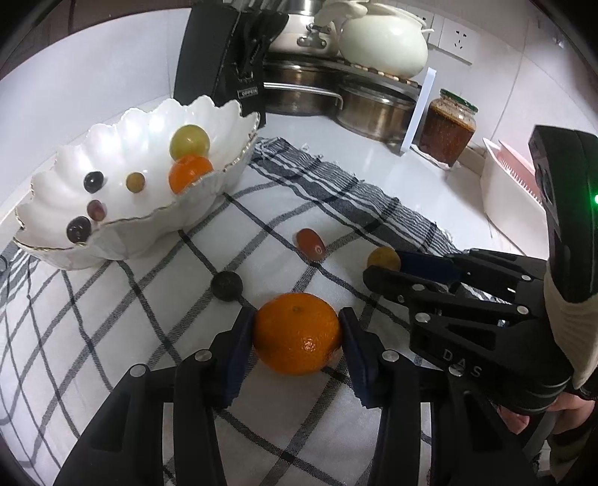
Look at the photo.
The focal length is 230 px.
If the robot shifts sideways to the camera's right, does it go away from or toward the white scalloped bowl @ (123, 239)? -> away from
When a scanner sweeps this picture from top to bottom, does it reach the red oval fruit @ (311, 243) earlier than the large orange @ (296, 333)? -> yes
